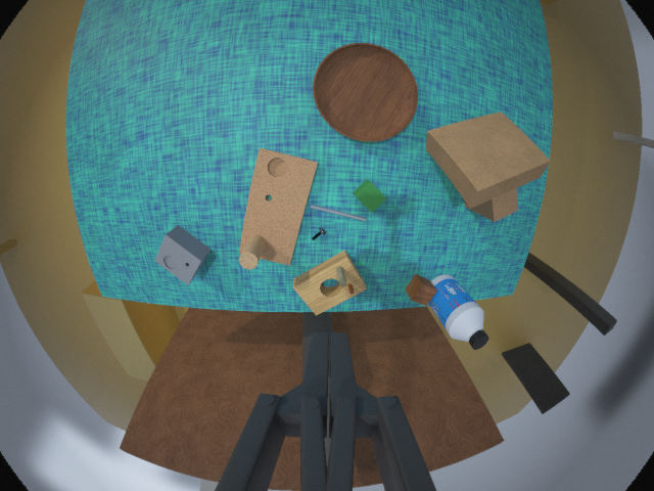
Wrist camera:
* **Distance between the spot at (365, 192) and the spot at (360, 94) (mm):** 137mm
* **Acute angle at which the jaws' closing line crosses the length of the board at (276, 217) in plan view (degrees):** 74°
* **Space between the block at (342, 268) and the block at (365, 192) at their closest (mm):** 73mm
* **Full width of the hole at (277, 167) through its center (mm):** 27mm
